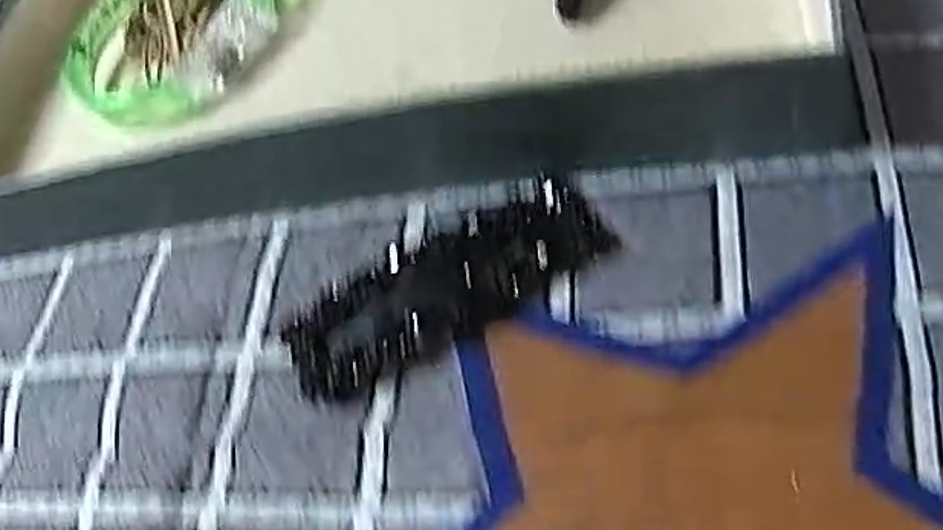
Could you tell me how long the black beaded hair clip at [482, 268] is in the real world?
8.1 cm, roughly.

